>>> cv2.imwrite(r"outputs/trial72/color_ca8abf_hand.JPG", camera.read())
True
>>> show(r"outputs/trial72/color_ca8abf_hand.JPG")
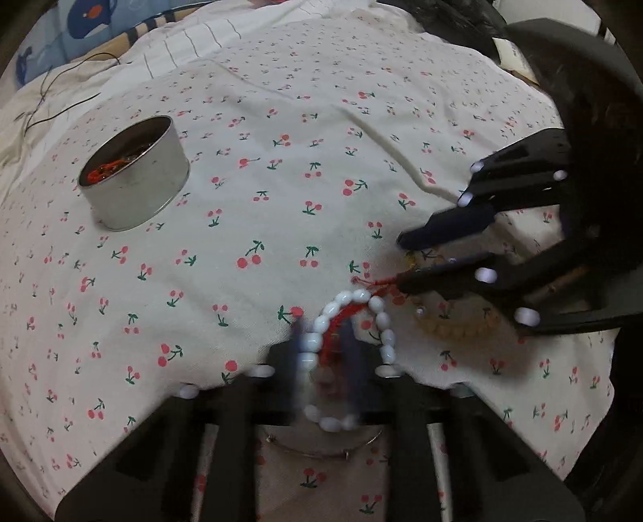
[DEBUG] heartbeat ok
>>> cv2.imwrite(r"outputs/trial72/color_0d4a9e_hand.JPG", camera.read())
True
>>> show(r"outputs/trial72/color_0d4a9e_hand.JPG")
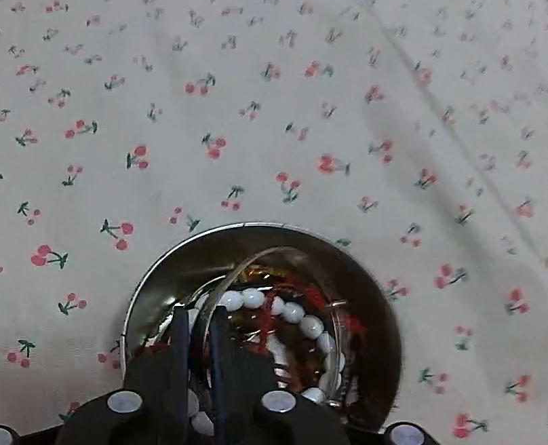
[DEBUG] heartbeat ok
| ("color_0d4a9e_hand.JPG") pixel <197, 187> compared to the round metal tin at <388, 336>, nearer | The round metal tin at <388, 336>. |
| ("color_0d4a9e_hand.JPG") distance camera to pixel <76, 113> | 214 millimetres. |
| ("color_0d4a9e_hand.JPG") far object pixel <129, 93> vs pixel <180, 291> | Pixel <129, 93>. |
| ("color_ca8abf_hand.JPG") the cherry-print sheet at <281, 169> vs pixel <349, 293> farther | The cherry-print sheet at <281, 169>. |
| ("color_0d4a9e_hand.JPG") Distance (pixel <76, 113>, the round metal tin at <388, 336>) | 198 millimetres. |
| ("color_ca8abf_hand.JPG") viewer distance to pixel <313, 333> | 116 millimetres. |
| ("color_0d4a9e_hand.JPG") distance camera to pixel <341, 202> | 218 millimetres. |
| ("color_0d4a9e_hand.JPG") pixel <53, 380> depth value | 143 millimetres. |
